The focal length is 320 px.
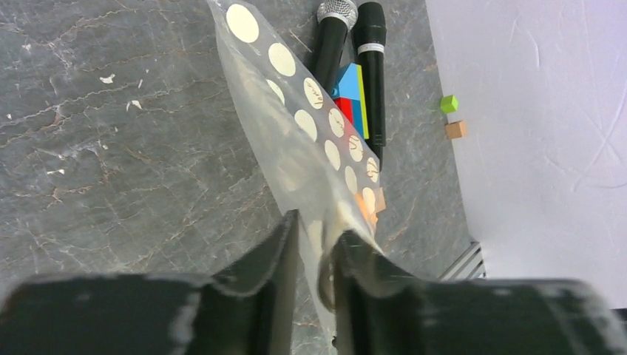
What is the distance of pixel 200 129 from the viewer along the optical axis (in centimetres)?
28.6

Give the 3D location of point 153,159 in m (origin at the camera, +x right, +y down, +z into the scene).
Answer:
(-0.133, -0.015, 0.257)

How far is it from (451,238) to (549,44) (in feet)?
1.265

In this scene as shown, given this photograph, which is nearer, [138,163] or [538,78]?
[138,163]

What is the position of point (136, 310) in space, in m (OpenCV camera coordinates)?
(-0.018, 0.013, 0.031)

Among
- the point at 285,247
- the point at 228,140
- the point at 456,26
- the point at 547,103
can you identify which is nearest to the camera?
the point at 285,247

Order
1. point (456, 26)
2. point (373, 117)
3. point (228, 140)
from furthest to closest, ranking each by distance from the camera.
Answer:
1. point (456, 26)
2. point (373, 117)
3. point (228, 140)

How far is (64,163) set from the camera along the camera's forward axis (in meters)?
0.217

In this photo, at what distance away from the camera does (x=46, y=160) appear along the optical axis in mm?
210

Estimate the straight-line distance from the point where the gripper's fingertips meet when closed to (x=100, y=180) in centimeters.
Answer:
17.7

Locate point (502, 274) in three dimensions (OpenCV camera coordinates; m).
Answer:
(0.397, 0.208, 0.685)

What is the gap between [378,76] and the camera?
1.432 ft

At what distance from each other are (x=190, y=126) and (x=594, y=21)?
0.634m

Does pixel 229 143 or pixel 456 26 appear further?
pixel 456 26

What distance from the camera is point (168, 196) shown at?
262 millimetres

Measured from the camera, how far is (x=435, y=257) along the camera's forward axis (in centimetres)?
56.8

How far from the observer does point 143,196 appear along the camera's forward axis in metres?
0.249

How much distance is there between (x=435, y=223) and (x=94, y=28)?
1.788ft

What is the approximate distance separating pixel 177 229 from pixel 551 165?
633 mm

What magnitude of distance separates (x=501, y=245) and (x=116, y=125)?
715 mm

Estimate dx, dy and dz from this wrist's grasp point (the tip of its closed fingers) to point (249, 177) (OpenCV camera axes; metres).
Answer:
(-0.066, -0.020, 0.168)

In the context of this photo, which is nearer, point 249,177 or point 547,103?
point 249,177

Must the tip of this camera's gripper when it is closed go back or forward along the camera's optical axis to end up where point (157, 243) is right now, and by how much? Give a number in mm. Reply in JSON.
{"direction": "forward", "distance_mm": 103}

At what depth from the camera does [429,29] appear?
25.37 inches

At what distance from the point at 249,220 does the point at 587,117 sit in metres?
0.584

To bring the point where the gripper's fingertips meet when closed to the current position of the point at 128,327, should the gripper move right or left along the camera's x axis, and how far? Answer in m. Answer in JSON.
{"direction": "left", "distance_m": 0.016}

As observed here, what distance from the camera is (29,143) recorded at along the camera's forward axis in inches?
8.08
